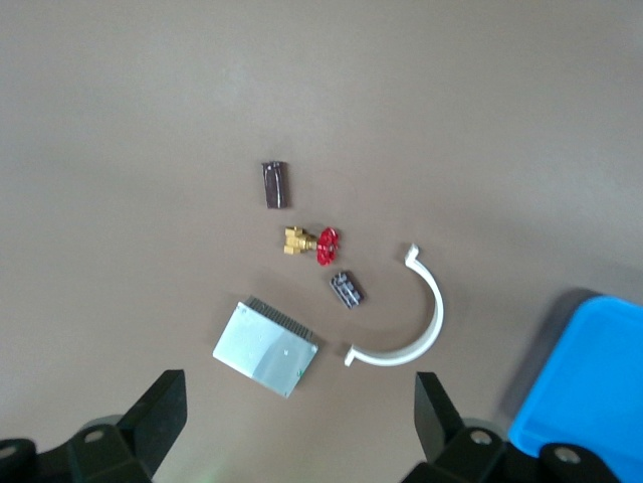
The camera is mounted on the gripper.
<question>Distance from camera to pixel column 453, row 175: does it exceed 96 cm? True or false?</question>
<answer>false</answer>
